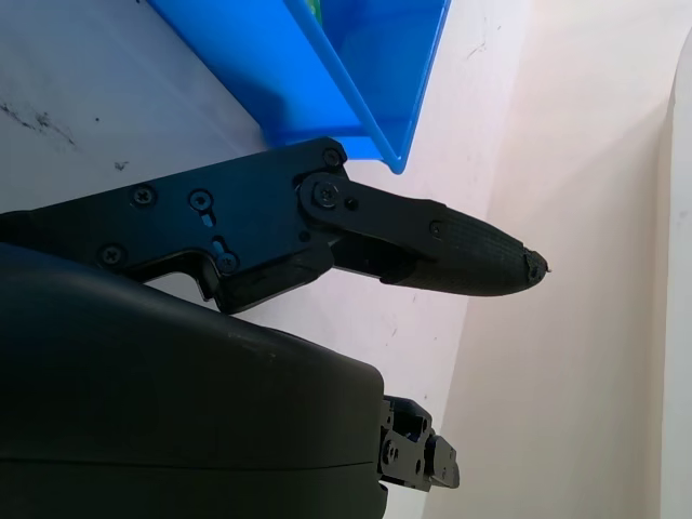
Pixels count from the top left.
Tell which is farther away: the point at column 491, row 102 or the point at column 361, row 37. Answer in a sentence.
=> Checking the point at column 491, row 102 against the point at column 361, row 37, the farther from the camera turns out to be the point at column 491, row 102.
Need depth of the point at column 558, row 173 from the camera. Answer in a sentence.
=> The camera is separated from the point at column 558, row 173 by 616mm.
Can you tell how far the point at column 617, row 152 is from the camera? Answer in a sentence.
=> By my estimate, the point at column 617, row 152 is 590mm from the camera.
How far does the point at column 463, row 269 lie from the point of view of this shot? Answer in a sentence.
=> The camera's distance to the point at column 463, row 269 comes out to 98mm.
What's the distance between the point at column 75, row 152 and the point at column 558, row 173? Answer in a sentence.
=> The vector from the point at column 75, row 152 to the point at column 558, row 173 has a length of 615mm.
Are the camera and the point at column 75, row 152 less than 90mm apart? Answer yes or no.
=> No
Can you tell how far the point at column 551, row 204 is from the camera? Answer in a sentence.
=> The range from the camera to the point at column 551, row 204 is 603mm.
